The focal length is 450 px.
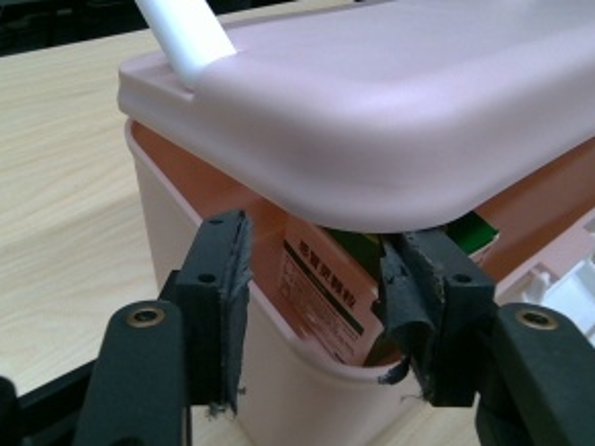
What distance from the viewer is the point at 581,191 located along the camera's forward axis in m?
0.255

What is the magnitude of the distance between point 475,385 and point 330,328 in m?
0.181

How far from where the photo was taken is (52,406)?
2.39 inches

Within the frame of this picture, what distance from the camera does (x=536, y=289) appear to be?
0.163 meters

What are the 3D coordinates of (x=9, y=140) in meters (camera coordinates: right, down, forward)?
(-0.247, -0.071, 0.368)

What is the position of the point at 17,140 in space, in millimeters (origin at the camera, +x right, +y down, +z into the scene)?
(-241, -71, 369)

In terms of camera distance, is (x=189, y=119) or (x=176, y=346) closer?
(x=176, y=346)

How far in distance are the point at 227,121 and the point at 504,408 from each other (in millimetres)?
86

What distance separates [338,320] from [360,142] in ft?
0.559

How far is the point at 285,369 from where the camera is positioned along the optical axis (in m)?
0.134

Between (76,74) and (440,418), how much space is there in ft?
1.507

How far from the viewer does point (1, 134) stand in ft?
1.221

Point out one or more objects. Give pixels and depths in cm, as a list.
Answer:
- printed packet (326, 303): 24.8 cm

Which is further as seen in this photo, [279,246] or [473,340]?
[279,246]

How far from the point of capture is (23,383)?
0.747 ft

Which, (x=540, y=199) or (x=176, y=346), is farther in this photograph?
(x=540, y=199)

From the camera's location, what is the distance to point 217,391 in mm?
76

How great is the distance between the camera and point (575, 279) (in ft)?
0.604
